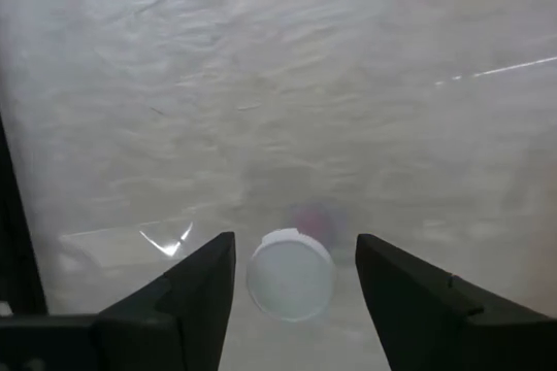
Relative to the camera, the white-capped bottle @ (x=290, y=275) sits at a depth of 10.7 cm.
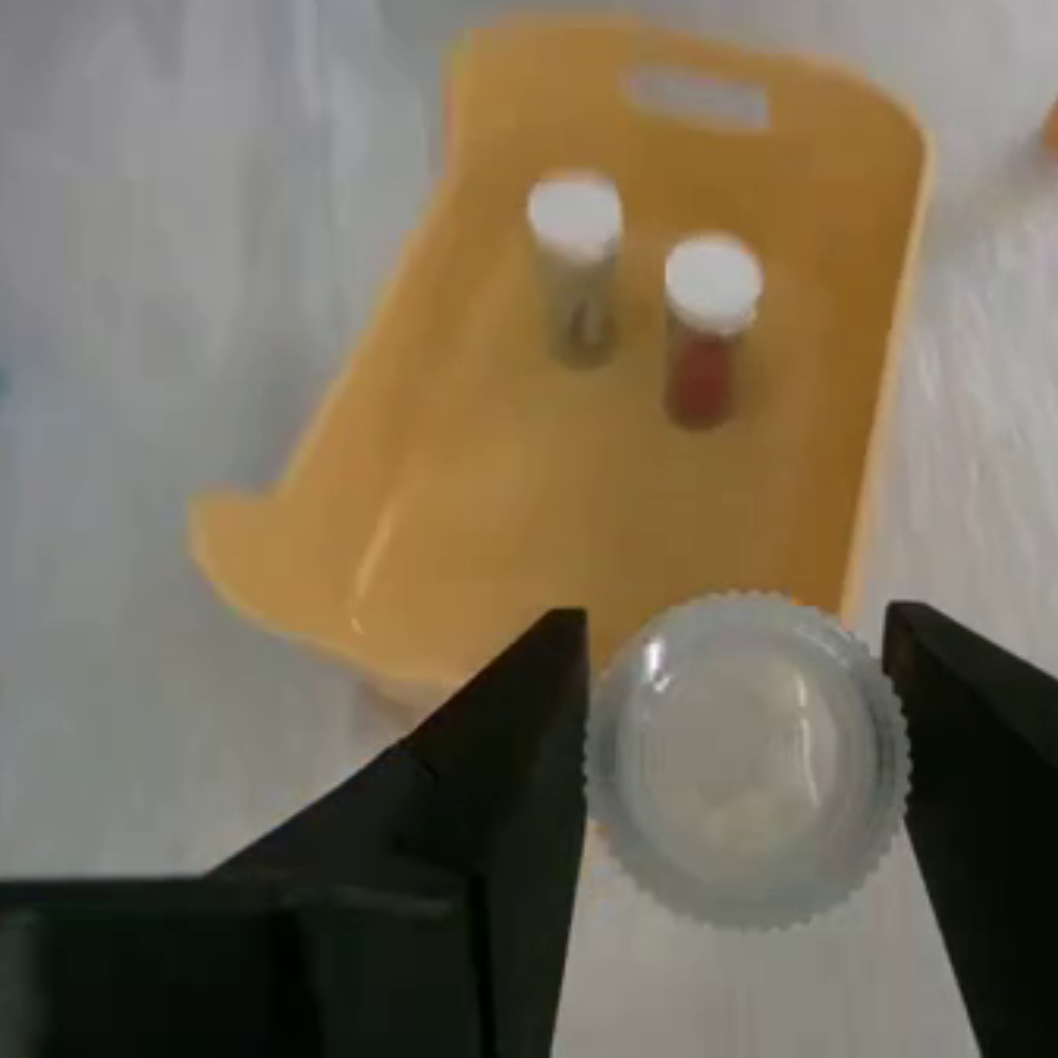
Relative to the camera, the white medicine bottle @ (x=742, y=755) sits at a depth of 8.8 cm.
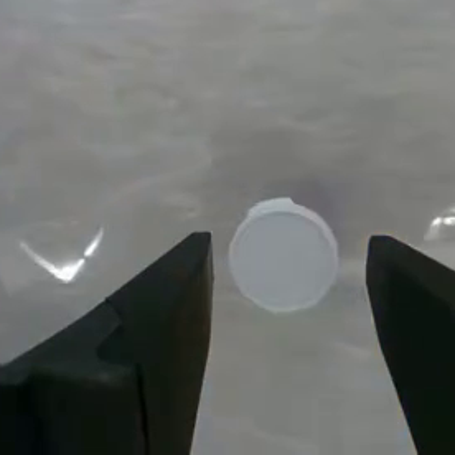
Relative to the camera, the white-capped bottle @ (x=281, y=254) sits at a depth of 13.7 cm.
